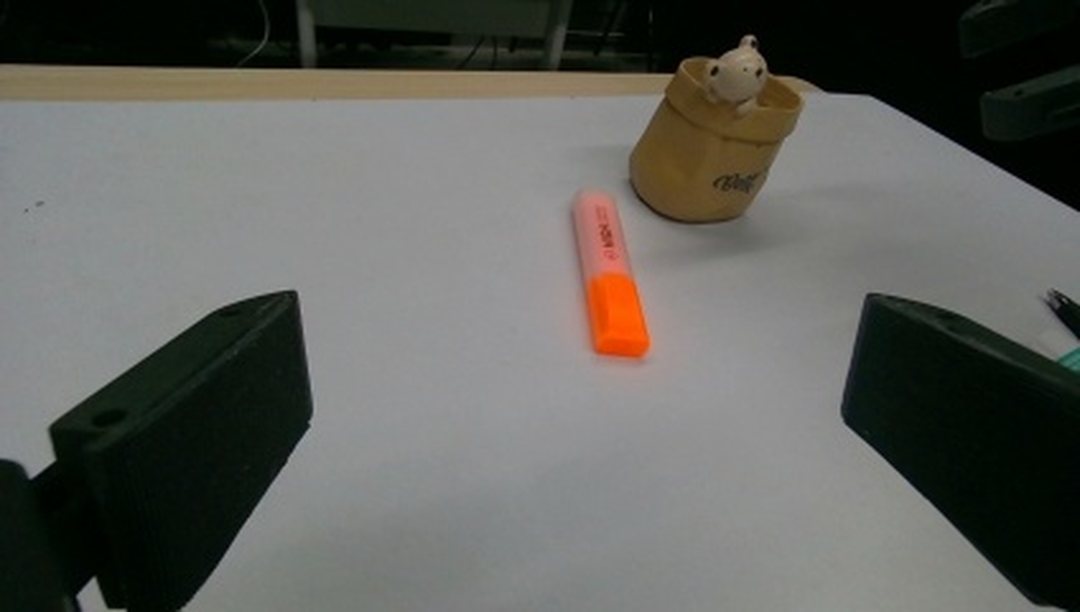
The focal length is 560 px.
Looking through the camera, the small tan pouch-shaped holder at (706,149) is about twelve inches away.
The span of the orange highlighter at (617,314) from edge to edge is one inch.
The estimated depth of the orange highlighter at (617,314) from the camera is ten inches.
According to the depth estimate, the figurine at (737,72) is eleven inches from the camera.
